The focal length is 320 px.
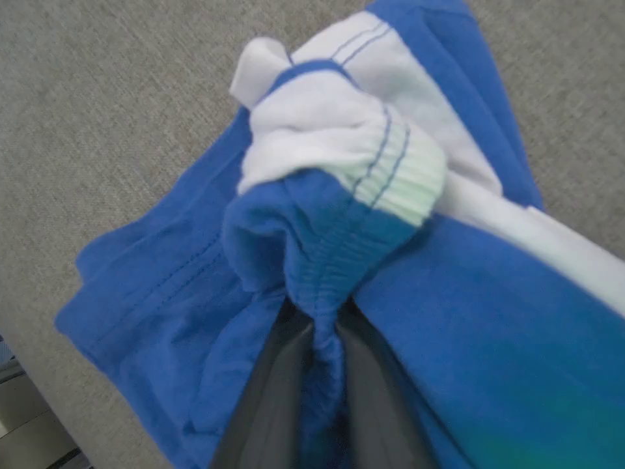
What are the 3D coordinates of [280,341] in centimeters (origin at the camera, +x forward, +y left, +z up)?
(7.4, 0.7, -2.4)

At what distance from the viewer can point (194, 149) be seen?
0.11m

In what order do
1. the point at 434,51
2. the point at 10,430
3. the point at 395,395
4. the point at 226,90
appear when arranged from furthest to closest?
the point at 10,430, the point at 226,90, the point at 434,51, the point at 395,395

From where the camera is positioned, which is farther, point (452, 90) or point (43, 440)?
point (43, 440)

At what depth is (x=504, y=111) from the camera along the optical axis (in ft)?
0.28

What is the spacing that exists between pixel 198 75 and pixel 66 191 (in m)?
0.07

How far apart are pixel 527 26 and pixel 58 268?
0.611ft

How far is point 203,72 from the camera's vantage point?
0.351 feet

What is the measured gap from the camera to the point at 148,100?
0.11 meters

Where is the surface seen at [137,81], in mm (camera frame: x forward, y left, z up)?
(112, 61, 53)

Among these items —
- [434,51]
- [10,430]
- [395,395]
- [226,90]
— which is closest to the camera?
[395,395]

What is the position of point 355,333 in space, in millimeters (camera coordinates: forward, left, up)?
(73, -10, -23)

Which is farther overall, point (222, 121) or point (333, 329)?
point (222, 121)

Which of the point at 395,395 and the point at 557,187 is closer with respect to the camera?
the point at 395,395

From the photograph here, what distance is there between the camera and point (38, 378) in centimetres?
14.8

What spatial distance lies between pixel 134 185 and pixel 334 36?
83 millimetres

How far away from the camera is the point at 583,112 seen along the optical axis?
0.288ft

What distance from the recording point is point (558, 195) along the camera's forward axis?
0.09 metres

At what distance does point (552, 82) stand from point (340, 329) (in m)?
0.09

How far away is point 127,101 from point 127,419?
125 mm

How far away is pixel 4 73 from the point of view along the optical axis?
0.12 meters

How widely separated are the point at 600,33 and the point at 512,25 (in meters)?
0.03

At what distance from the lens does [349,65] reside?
0.08m
